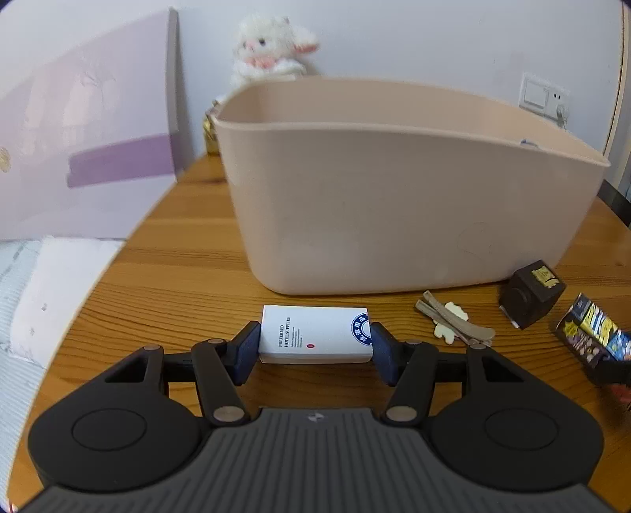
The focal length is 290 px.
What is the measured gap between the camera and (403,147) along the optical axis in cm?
11.2

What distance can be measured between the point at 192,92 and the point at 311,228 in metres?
0.595

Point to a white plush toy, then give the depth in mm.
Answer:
[272,43], 399 mm

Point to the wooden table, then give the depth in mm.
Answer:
(166, 276), 213 mm

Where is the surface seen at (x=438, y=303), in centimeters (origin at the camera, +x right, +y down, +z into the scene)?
(7.7, 2.9, 17.4)

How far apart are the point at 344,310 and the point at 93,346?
0.177 metres

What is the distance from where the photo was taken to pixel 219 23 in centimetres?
43.8

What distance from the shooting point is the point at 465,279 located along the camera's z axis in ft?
0.588

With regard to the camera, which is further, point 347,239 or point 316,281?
point 316,281

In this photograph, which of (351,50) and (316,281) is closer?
(316,281)

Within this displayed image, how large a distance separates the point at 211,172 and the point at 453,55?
21.14 inches

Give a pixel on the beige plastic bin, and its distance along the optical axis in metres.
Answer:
(394, 197), 0.131 metres

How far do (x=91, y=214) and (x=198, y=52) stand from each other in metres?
0.495

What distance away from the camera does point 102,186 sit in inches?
22.54

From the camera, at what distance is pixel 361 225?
143 millimetres

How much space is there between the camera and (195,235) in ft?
0.830

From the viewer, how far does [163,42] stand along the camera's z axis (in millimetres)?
415

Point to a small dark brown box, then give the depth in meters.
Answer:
(531, 294), 0.155 meters

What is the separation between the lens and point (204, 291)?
0.202 m

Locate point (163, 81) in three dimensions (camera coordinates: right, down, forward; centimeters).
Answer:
(-30.7, -35.5, 45.6)

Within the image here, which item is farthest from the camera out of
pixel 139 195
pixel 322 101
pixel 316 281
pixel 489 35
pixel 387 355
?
pixel 139 195
